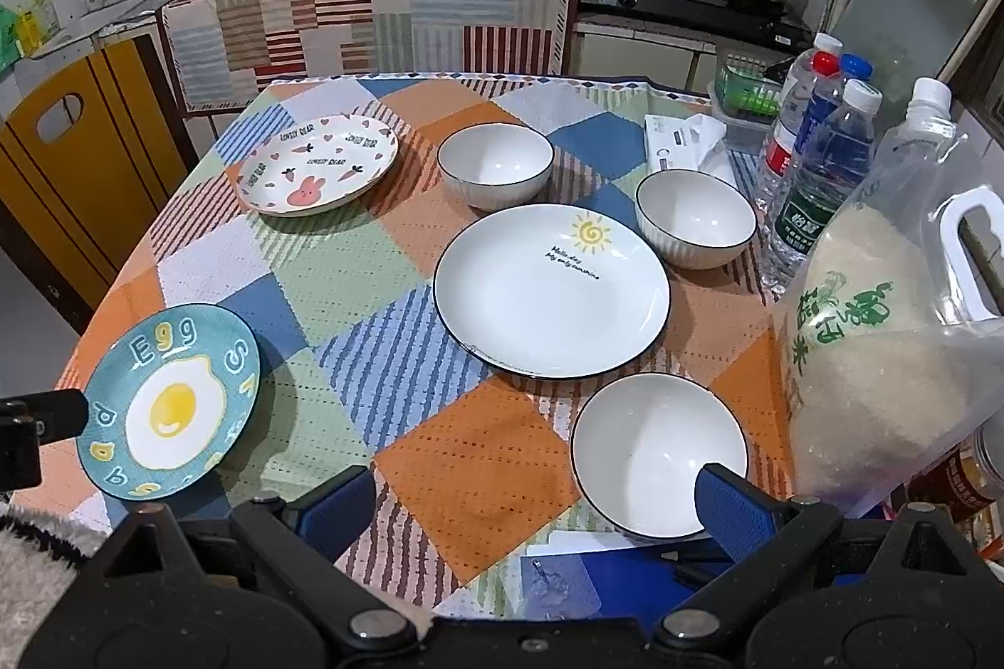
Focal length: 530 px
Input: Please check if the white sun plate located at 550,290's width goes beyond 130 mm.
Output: Yes.
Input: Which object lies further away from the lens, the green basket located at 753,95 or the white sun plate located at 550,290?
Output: The green basket.
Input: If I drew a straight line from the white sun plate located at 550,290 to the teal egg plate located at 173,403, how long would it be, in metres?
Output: 0.360 m.
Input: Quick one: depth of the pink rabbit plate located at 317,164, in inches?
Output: 23.1 in.
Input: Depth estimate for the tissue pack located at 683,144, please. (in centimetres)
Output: 54.0 cm.
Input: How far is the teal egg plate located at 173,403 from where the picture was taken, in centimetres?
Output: 38.8 cm.
